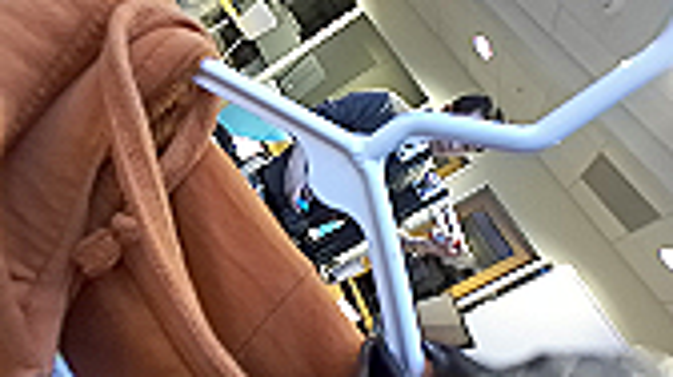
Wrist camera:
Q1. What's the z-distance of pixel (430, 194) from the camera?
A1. Somewhere near 1.158 metres.

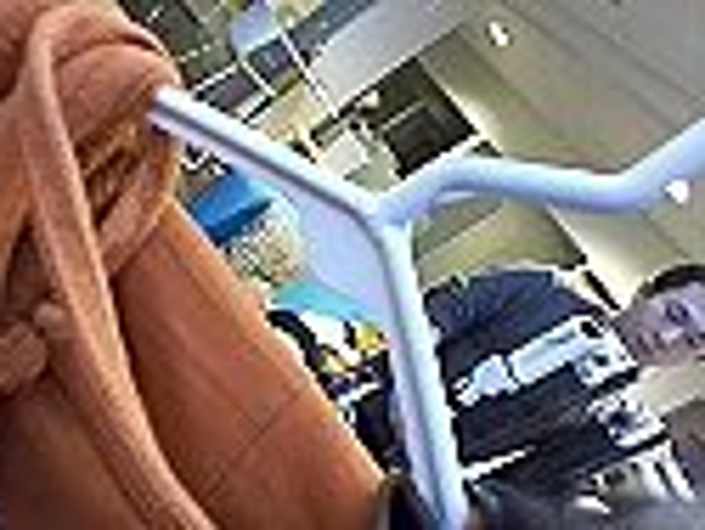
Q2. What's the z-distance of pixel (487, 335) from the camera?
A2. Somewhere near 1.103 metres.

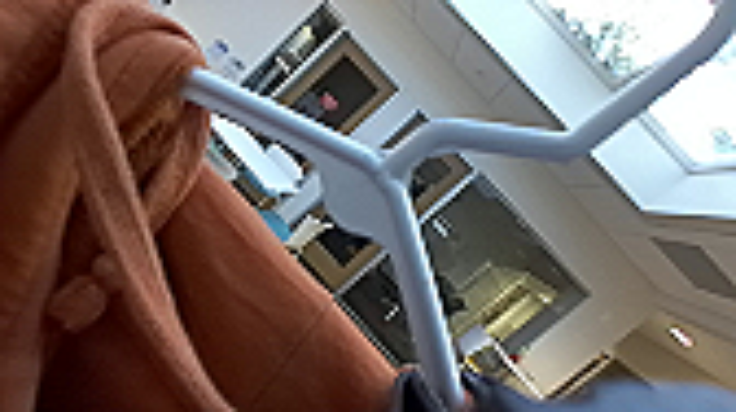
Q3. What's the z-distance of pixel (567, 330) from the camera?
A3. Somewhere near 3.693 metres.

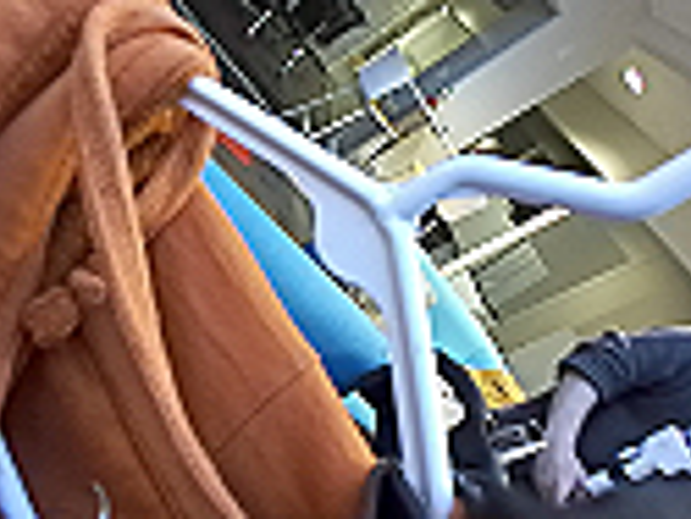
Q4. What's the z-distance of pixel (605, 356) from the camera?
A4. Somewhere near 1.000 metres.

